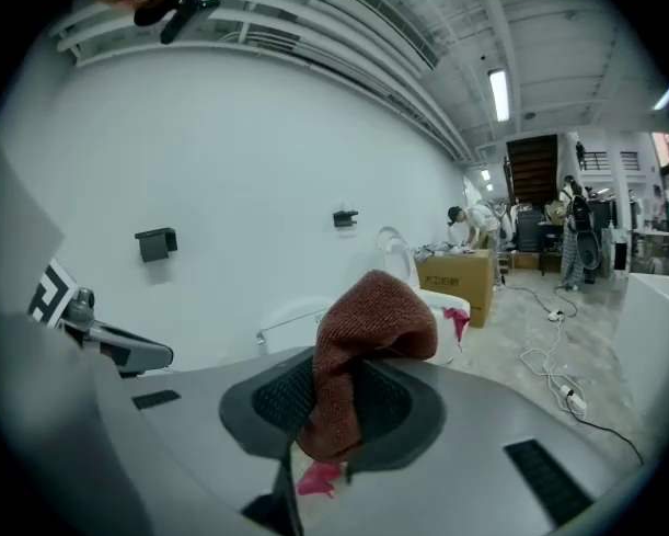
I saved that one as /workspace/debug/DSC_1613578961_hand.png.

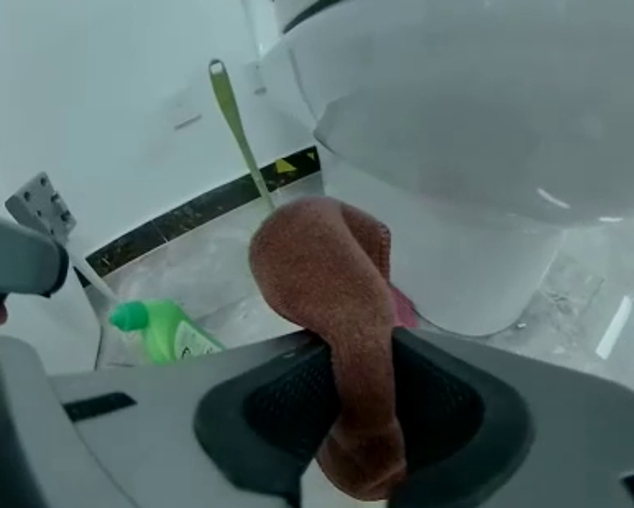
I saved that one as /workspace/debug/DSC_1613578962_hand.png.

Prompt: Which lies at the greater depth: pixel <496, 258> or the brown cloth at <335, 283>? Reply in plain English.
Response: Pixel <496, 258> is deeper.

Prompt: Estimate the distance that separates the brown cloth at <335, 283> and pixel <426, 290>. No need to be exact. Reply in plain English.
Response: ~27 centimeters

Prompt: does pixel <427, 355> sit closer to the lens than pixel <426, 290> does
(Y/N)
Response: Y

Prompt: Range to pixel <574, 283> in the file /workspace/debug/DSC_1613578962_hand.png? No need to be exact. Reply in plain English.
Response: It's roughly 29 centimeters from the lens.

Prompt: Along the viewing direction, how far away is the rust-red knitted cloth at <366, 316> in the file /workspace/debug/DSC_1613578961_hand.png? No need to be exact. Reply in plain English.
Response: Depth: 8 centimeters.

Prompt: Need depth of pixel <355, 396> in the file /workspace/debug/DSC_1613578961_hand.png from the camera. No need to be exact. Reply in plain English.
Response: Approximately 9 centimeters.

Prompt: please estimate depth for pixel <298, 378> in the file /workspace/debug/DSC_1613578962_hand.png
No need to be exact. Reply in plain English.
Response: 8 centimeters or so.

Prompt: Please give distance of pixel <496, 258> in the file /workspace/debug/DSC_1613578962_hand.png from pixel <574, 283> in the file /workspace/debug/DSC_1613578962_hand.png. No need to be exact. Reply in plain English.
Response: Around 26 centimeters.

